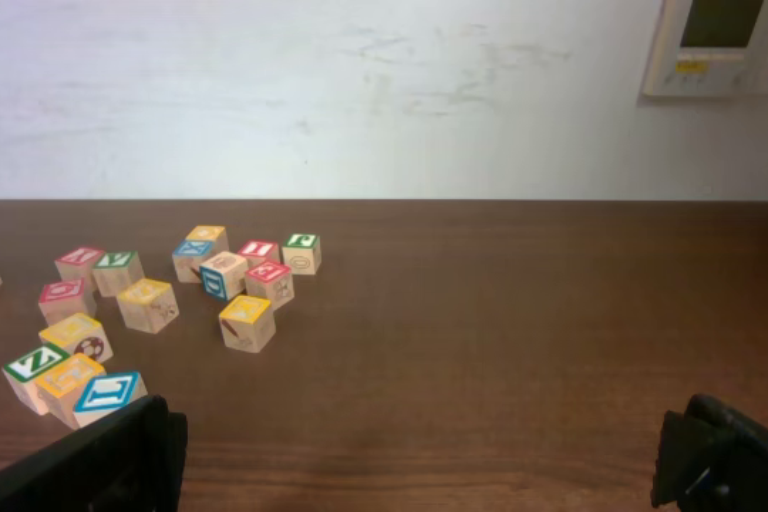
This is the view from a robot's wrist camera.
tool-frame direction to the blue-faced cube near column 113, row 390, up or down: down
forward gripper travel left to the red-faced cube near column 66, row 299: 9.6 inches
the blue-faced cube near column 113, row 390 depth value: 11.2 inches
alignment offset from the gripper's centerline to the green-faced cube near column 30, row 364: 9.6 inches left, 4.7 inches down
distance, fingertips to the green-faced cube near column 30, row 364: 12.6 inches
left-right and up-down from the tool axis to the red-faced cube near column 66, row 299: 10.5 inches left, 4.5 inches down
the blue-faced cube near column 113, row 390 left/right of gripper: left
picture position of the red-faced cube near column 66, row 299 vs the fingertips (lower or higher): higher
